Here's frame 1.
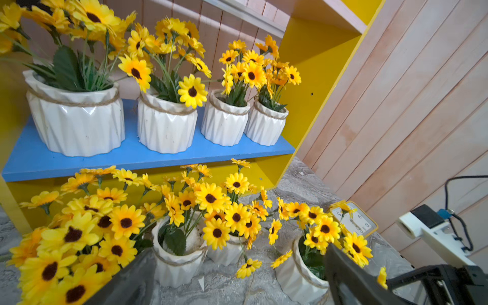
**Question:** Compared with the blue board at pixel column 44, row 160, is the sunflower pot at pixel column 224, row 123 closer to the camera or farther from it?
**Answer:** farther

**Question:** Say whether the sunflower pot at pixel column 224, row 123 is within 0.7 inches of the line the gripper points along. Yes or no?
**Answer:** no

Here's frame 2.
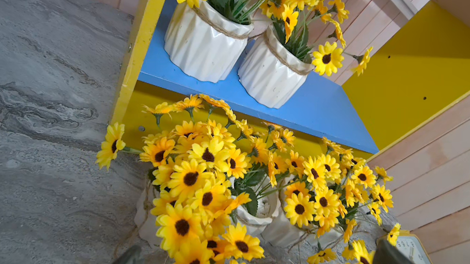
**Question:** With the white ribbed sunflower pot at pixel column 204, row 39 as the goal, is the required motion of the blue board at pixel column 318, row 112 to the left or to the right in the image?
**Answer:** left

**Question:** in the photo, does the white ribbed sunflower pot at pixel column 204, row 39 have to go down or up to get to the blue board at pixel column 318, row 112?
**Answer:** down

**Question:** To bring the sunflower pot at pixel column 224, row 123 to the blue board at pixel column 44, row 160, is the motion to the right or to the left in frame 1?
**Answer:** left

